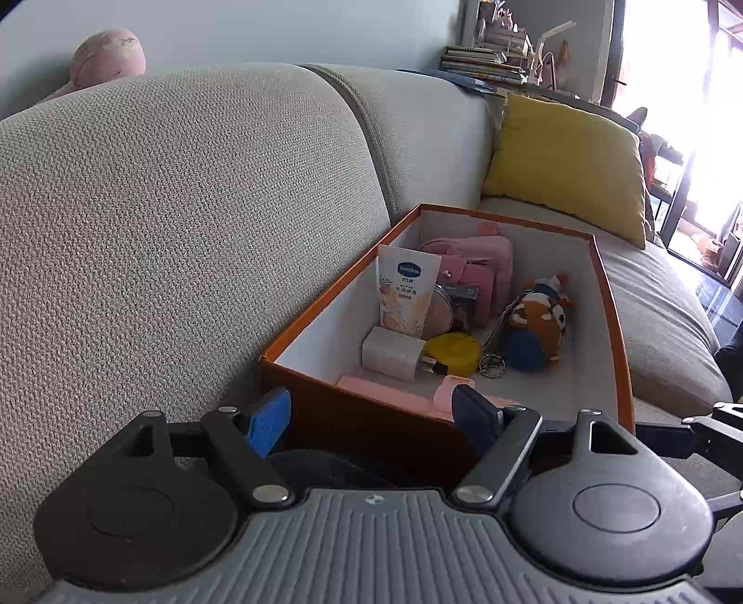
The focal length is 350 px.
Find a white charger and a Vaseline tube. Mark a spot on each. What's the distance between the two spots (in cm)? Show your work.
White charger: pixel (393, 353), depth ≈ 30.9 cm
Vaseline tube: pixel (404, 293), depth ≈ 31.7 cm
Offset across the image ≈ 5.4 cm
Depth offset = 31.7 - 30.9 = 0.8 cm
Distance = sqrt(offset across the image^2 + depth offset^2) = sqrt(5.4^2 + 0.8^2) = 5.5 cm
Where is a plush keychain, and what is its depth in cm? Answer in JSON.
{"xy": [534, 330], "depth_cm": 30.8}
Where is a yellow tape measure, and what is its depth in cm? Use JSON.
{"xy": [452, 353], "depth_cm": 31.9}
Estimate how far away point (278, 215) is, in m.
0.260
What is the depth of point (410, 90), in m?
0.498
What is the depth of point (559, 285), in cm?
34.1
